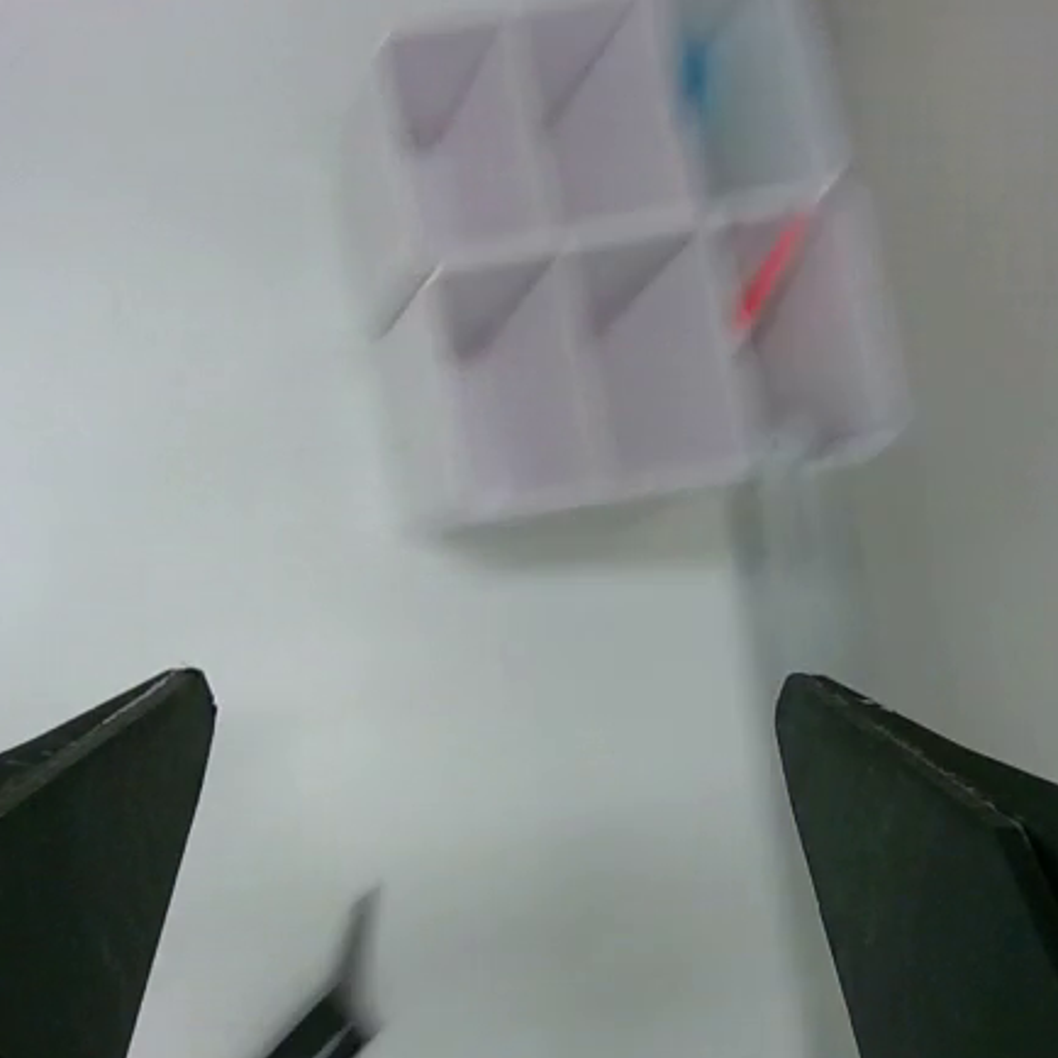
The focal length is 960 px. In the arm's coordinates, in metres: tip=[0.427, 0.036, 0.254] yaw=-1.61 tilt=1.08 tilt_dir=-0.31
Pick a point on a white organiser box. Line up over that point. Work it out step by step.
White organiser box: pixel (576, 174)
Where the gripper would land: (208, 710)
Gap right in the image ≈ 0.132 m
Gap up in the image ≈ 0.225 m
Image right, in the arm's axes = (cos(yaw), sin(yaw)) = (cos(-1.61), sin(-1.61)) = (-0.039, -0.999)
Image up, in the arm's axes = (-sin(yaw), cos(yaw)) = (0.999, -0.039)
Move = gap right × image right + gap up × image up = 0.132 × (-0.039, -0.999) + 0.225 × (0.999, -0.039) = (0.220, -0.141) m
Goal = tip + move = (0.427, 0.036) + (0.220, -0.141) = (0.647, -0.105) m
Distance to move = √(0.220² + (-0.141)²) = 0.261 m
Lined up before moving (within 0.02 m)? 0.261 ≥ 0.02, so no
